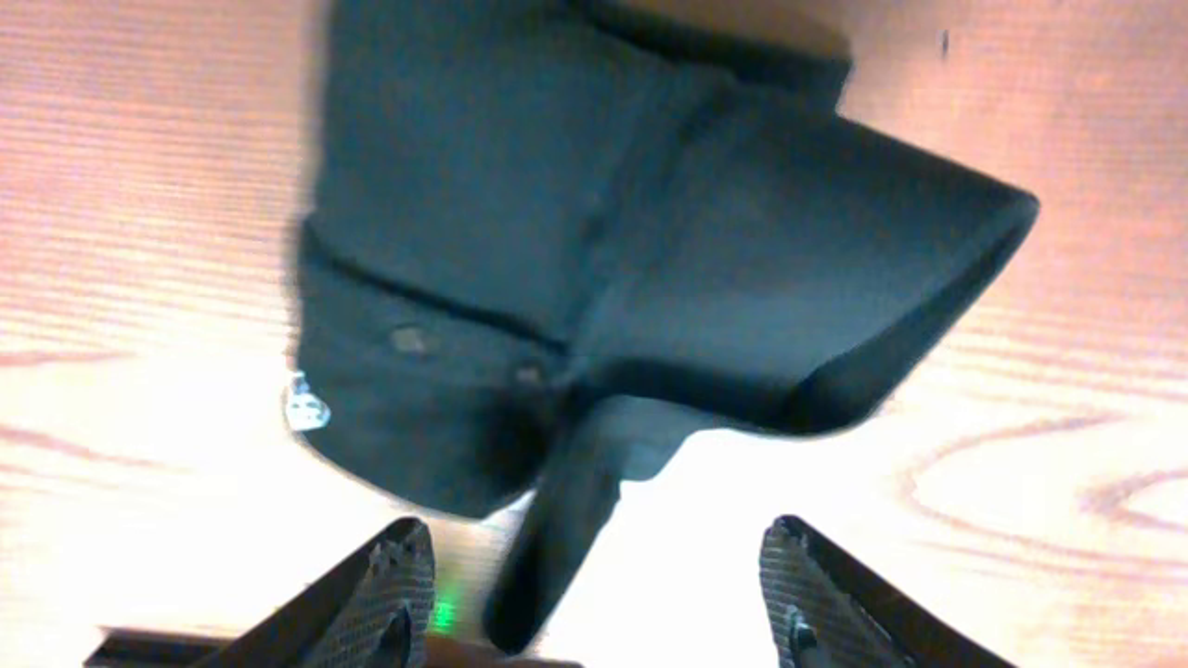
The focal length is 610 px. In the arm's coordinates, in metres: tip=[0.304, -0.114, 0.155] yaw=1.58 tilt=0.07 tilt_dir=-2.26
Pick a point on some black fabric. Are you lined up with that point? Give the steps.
Black fabric: pixel (613, 210)
Where the gripper would land: (612, 316)
Error right in the picture ~ -0.001 m
Error up in the picture ~ 0.032 m
Picture right, in the arm's axes = (cos(yaw), sin(yaw)) = (cos(1.58), sin(1.58)) = (-0.009, 1.000)
Picture up, in the arm's axes = (-sin(yaw), cos(yaw)) = (-1.000, -0.009)
Move = error right * picture right + error up * picture up = -0.001 * (-0.009, 1.000) + 0.032 * (-1.000, -0.009) = (-0.032, -0.001) m
Target = tip + move = (0.304, -0.114) + (-0.032, -0.001) = (0.272, -0.115) m
Length of the move = sqrt((-0.032)**2 + (-0.001)**2) = 0.032 m
Lined up (within 0.02 m)? 0.032 >= 0.02, so no
